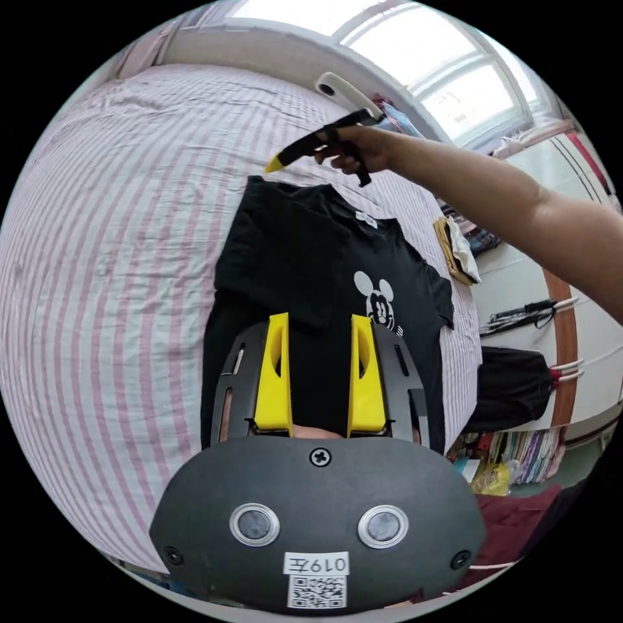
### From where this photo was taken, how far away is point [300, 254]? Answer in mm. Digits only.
340

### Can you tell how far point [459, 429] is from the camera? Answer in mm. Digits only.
605

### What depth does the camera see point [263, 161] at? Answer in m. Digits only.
0.35

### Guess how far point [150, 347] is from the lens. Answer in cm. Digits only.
19

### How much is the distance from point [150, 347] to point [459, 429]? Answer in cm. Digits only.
112

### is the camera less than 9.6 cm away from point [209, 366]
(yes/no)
No

